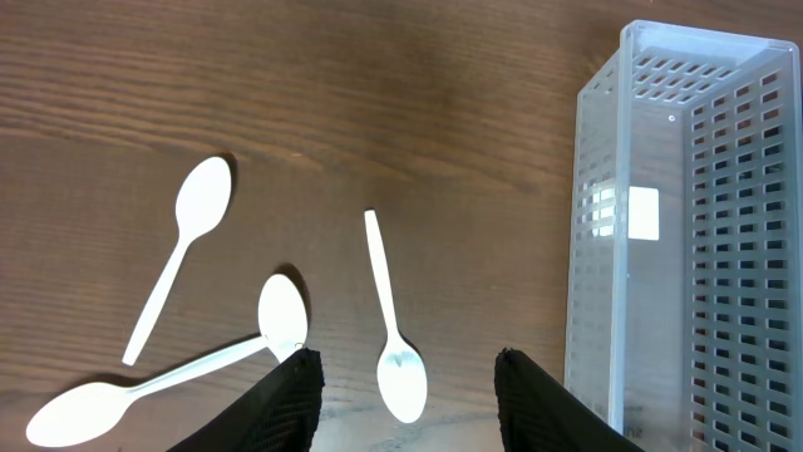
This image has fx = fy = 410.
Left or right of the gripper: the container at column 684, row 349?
right
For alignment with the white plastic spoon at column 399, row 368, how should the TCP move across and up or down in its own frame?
0.3cm to the left, 16.8cm down
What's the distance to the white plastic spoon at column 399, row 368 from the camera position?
approximately 31.9cm
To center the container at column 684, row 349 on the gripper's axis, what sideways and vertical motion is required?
23.7cm to the right, 17.1cm down
